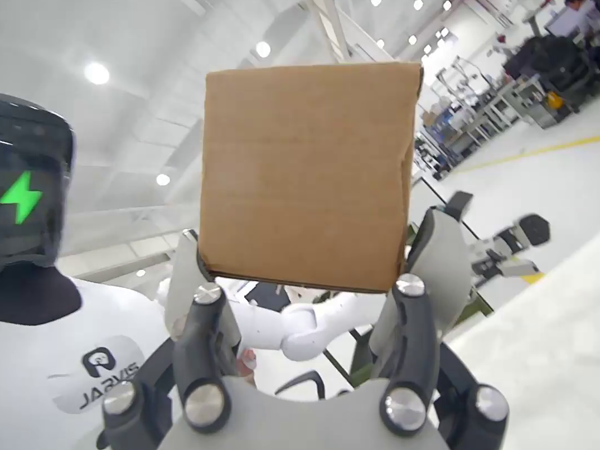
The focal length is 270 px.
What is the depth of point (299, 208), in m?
0.094
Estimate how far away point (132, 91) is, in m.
4.039
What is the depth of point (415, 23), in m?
6.156
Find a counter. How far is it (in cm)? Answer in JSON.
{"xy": [581, 363], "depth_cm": 34.7}
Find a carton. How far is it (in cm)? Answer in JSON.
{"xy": [307, 173], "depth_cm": 9.3}
